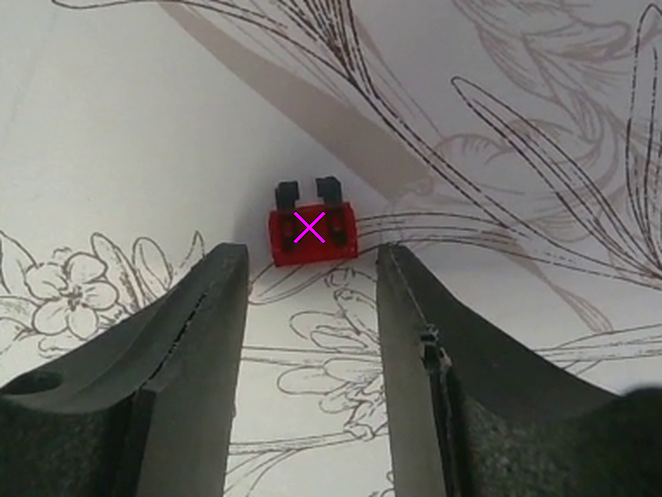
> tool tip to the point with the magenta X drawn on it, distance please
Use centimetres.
0.8 centimeters
